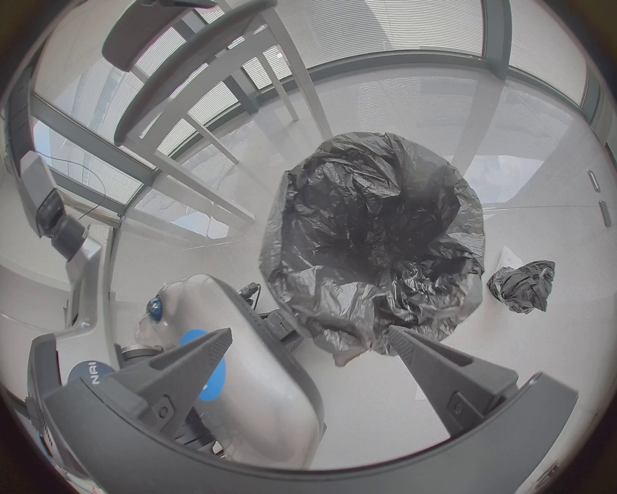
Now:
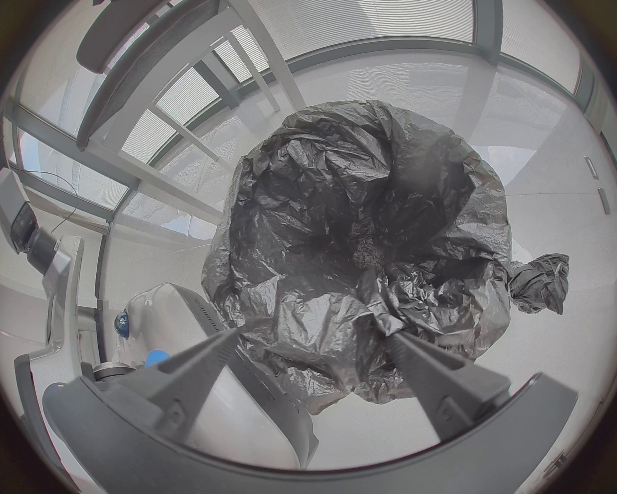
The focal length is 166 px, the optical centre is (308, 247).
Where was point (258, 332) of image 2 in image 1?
[303, 305]
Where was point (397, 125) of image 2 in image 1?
[408, 156]
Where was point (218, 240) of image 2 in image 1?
[272, 235]
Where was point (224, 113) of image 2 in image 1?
[242, 117]
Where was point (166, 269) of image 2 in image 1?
[182, 263]
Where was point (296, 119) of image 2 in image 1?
[330, 146]
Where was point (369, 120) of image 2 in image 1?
[387, 151]
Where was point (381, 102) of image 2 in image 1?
[396, 136]
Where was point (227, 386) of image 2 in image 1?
[258, 360]
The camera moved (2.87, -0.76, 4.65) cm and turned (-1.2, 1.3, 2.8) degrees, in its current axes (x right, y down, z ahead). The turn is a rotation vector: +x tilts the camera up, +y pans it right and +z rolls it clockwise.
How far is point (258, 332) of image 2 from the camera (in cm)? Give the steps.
Same point in image 1: (303, 305)
Lens distortion: too large to triangulate
Depth by eye ≈ 10.4 cm
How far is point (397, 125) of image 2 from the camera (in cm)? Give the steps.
Same point in image 1: (408, 156)
Lens distortion: too large to triangulate
Depth by eye ≈ 11.2 cm
